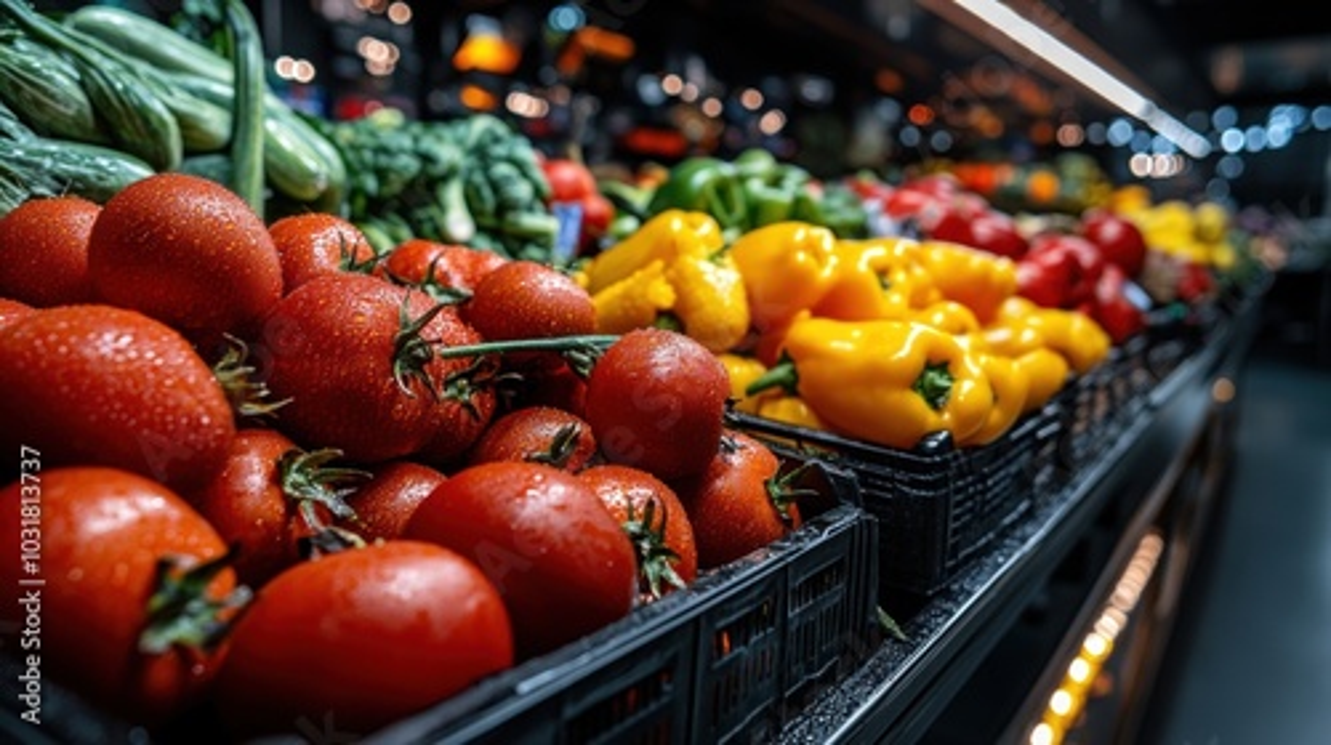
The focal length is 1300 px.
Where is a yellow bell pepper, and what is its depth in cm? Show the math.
Pixel: (882, 379)
Endpoints: (775, 365), (991, 400)
Apparent size = sqrt((991 - 775)^2 + (400 - 365)^2) = 219 px
Real size: about 10.0 cm
Depth = focal length * real size / apparent size = 1300 * 10.0 / 219 = 59.4 cm
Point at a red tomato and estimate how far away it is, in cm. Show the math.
Pixel: (363, 639)
Endpoints: (216, 682), (501, 602)
Apparent size = sqrt((501 - 216)^2 + (682 - 602)^2) = 296 px
Real size: about 7.7 cm
Depth = focal length * real size / apparent size = 1300 * 7.7 / 296 = 33.8 cm
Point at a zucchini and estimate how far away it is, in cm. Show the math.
Pixel: (280, 142)
Endpoints: (171, 75), (339, 187)
Apparent size = sqrt((339 - 171)^2 + (187 - 75)^2) = 202 px
Real size: about 10.3 cm
Depth = focal length * real size / apparent size = 1300 * 10.3 / 202 = 66.3 cm
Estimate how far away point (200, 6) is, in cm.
70.2
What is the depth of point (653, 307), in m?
0.61
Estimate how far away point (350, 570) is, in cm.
34.2
